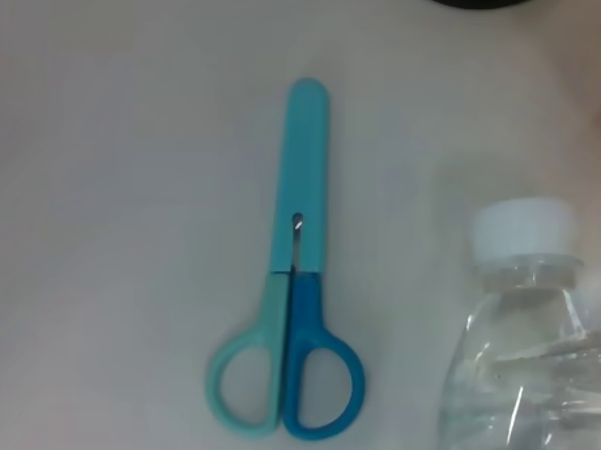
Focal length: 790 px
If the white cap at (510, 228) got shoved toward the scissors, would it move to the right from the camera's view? No.
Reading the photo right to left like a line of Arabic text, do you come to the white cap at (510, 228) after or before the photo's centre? Before.
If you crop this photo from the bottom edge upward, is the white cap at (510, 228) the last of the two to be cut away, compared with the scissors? Yes.
